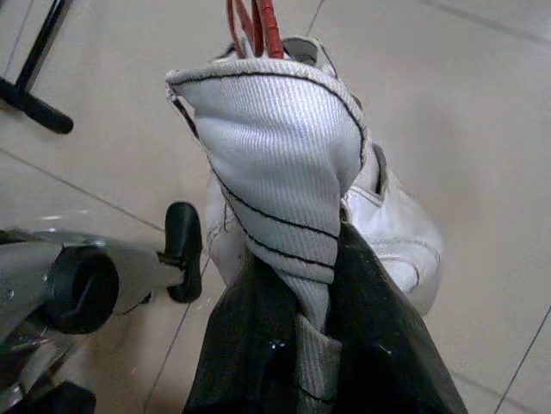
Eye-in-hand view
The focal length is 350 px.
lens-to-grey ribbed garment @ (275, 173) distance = 6.0 cm
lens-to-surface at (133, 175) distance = 69.1 cm
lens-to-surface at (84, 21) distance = 69.0 cm
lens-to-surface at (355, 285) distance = 6.3 cm
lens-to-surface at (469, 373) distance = 61.5 cm
